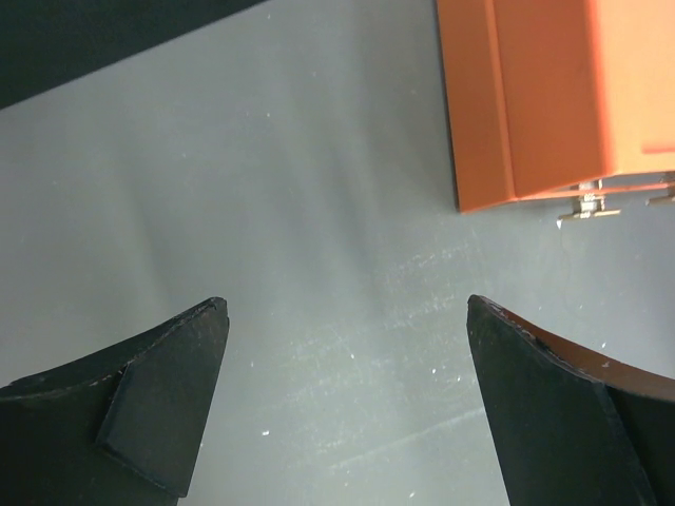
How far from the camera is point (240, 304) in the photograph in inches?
11.29

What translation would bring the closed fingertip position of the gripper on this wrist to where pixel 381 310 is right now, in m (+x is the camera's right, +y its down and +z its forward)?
(0.027, 0.023, 0.155)

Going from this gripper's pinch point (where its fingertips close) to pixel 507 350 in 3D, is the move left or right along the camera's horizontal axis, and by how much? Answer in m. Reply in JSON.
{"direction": "right", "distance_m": 0.043}

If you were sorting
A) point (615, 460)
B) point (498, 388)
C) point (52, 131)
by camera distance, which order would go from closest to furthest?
point (615, 460)
point (498, 388)
point (52, 131)

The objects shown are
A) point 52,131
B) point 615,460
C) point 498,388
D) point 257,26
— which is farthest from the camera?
point 257,26

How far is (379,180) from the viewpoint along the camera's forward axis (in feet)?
1.005

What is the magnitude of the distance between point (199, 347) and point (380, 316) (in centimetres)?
19.4

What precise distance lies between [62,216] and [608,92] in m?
0.315

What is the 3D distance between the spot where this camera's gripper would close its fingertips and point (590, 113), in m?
0.136

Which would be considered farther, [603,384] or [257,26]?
[257,26]

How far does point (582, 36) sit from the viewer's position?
0.178 meters

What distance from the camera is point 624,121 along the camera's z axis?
0.567ft

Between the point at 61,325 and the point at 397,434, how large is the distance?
243 mm

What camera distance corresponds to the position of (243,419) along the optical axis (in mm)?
285

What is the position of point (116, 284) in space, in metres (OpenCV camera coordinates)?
(-0.151, 0.020, 0.273)

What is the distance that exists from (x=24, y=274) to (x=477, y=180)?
304mm

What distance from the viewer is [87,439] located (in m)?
0.072

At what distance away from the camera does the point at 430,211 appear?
313 millimetres

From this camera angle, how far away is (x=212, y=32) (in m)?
0.288

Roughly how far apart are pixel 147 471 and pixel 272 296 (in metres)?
0.200

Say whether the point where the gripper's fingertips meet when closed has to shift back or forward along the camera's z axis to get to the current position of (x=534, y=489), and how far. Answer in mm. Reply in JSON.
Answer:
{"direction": "back", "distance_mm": 56}

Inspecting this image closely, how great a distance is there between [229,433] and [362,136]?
9.13 inches

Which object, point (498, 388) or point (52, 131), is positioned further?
point (52, 131)

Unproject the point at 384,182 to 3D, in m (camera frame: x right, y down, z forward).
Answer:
(0.031, -0.053, 0.307)

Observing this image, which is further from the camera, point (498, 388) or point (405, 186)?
point (405, 186)

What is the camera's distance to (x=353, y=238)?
0.990ft

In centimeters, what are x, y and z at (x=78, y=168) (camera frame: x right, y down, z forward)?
(-17.5, -5.7, 27.1)
